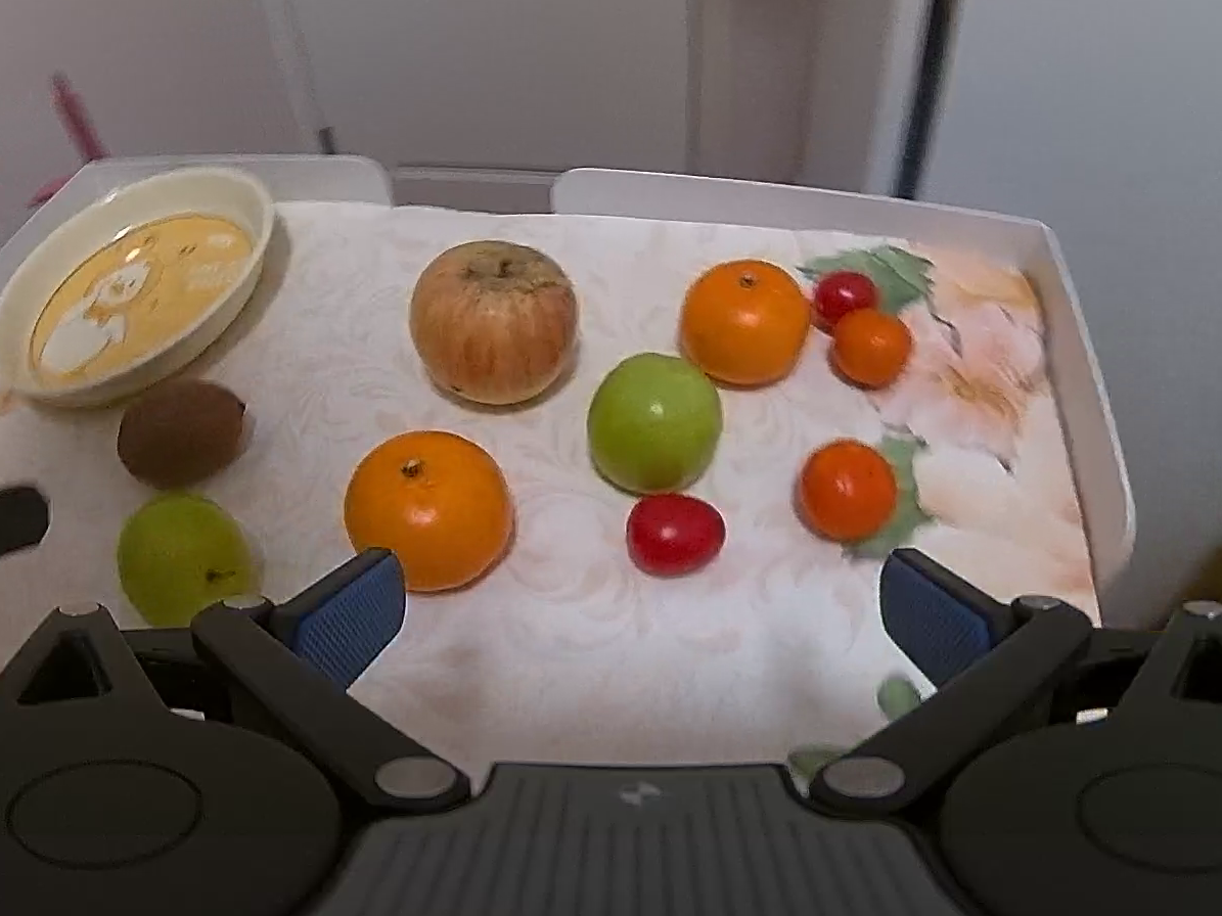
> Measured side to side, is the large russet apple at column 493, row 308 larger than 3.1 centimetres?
Yep
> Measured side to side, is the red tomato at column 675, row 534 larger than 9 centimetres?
Nope
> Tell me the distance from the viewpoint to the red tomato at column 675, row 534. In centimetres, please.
Around 27.2 centimetres.
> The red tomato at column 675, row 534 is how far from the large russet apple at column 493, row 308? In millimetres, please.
Just about 113 millimetres.
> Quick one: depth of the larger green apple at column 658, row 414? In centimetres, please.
Roughly 28.6 centimetres from the viewpoint.
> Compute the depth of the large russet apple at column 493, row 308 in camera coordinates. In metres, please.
Roughly 0.300 metres.
